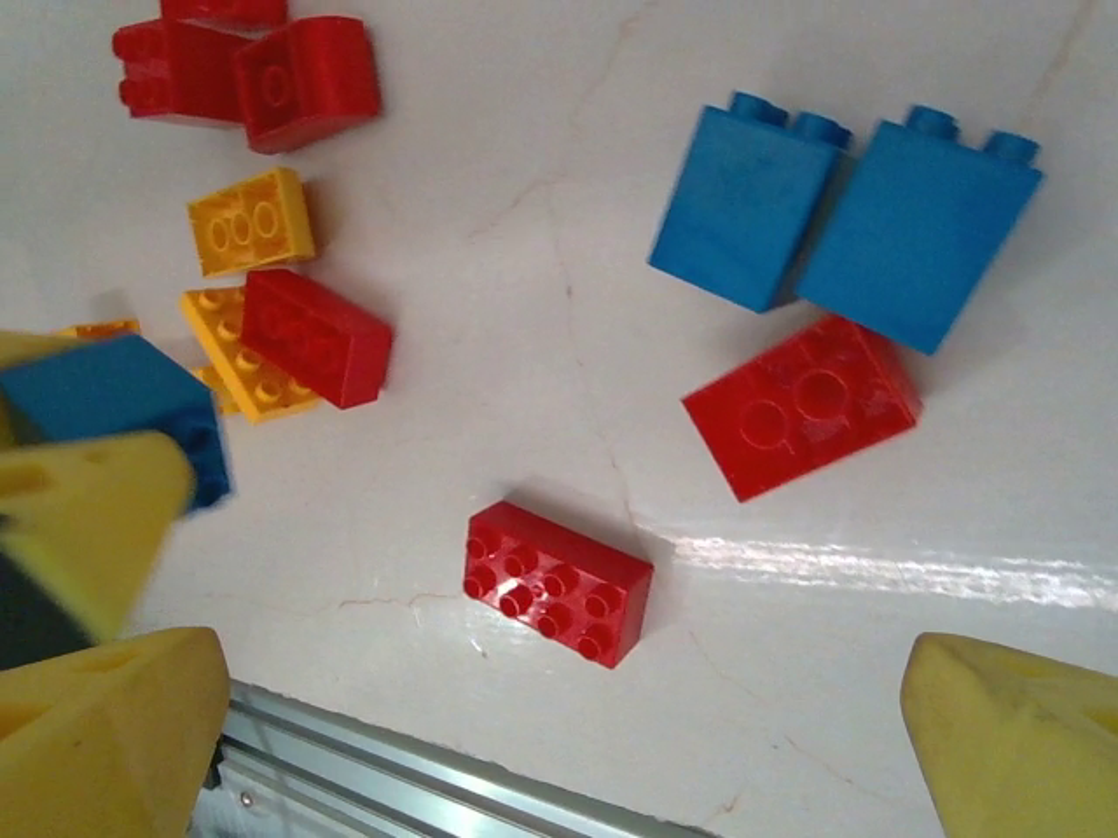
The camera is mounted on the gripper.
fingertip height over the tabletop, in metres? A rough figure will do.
0.12 m
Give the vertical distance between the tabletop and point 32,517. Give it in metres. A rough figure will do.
0.15 m
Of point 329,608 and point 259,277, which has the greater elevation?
point 259,277
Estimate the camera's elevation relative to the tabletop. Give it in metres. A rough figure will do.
0.19 m
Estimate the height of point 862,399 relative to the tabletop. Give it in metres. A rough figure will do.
0.02 m
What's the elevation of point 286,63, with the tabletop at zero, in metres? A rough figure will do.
0.02 m
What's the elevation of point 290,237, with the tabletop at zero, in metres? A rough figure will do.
0.02 m
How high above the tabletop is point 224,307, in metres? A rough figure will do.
0.02 m
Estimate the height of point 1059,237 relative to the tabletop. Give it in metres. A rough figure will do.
0.00 m
